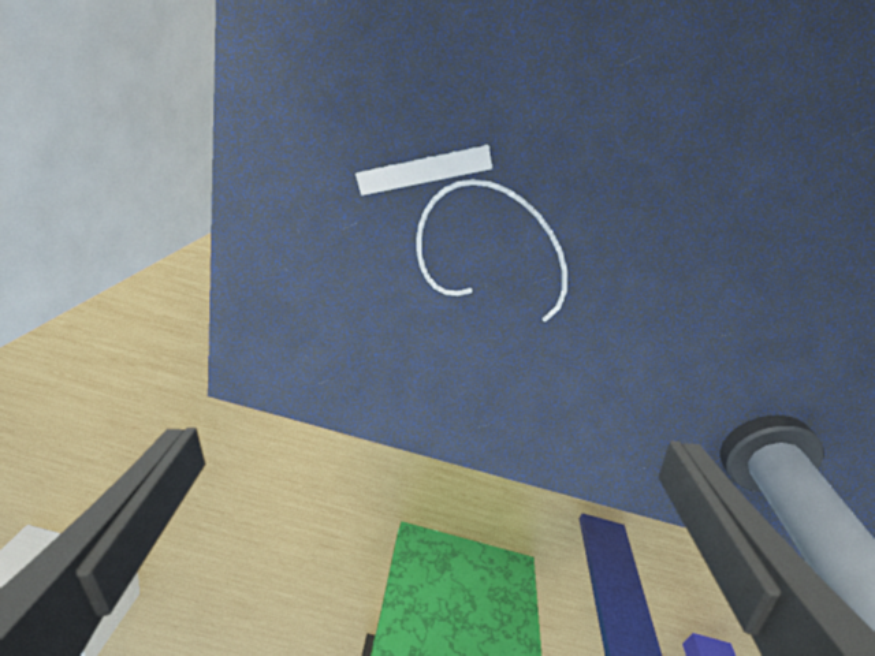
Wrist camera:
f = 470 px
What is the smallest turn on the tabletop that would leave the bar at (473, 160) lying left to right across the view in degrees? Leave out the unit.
12
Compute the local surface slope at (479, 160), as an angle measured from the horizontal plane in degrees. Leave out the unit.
0
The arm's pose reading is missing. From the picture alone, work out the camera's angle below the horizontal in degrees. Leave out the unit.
61
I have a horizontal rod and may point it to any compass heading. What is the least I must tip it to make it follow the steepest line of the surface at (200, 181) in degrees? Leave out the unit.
90
